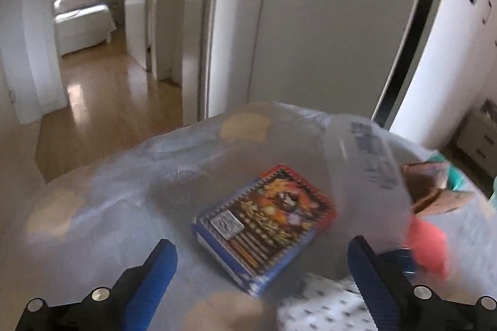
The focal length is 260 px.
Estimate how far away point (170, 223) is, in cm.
17.5
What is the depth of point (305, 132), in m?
0.276
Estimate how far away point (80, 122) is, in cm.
145.9
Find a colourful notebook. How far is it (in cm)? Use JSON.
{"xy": [267, 224], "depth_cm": 17.1}
